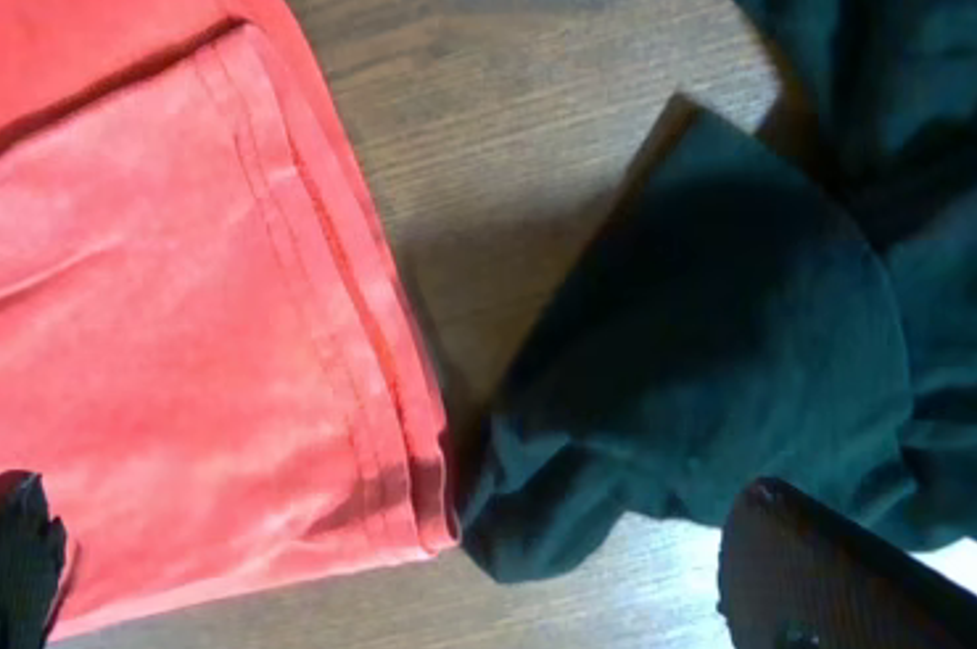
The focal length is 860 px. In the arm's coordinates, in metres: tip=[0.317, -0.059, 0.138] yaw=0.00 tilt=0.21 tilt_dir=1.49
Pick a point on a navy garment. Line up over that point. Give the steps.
Navy garment: at (904, 331)
Going straight down, the gripper lands at: (382, 222)
Offset right in the image ≈ 0.124 m
Offset up in the image ≈ -0.018 m
Image right, in the arm's axes = (cos(yaw), sin(yaw)) = (cos(0.00), sin(0.00)) = (1.000, 0.000)
Image up, in the arm's axes = (-sin(yaw), cos(yaw)) = (0.000, 1.000)
Move = offset right × image right + offset up × image up = 0.124 × (1.000, 0.000) + (-0.018) × (0.000, 1.000) = (0.124, -0.018) m
Goal = tip + move = (0.317, -0.059) + (0.124, -0.018) = (0.441, -0.077) m
Distance to move = √(0.124² + (-0.018)²) = 0.125 m
Lined up to begin with (within 0.02 m)? 0.125 ≥ 0.02, so no
